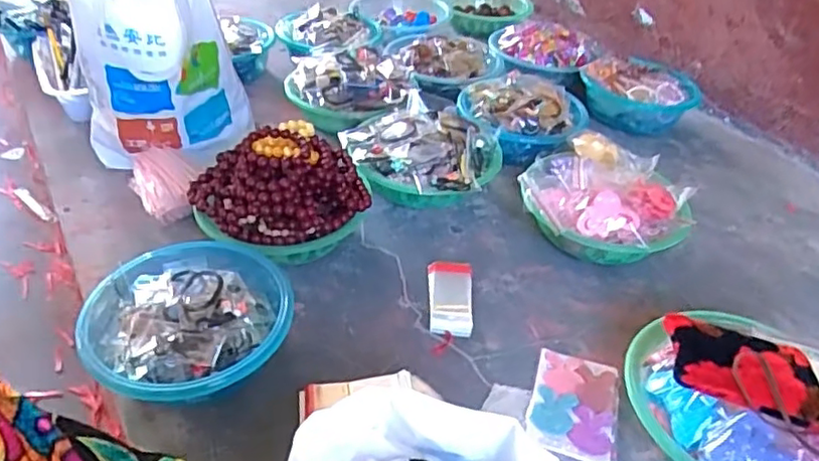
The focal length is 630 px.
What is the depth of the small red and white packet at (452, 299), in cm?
82.7
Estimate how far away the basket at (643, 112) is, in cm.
121.7
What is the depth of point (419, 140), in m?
0.954
